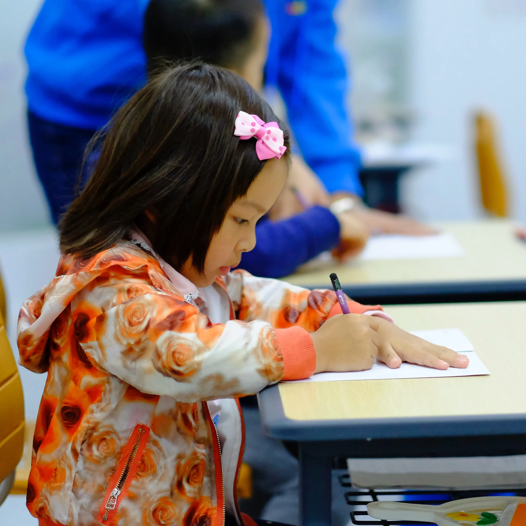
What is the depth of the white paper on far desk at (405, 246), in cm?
300.7
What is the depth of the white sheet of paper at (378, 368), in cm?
236.8
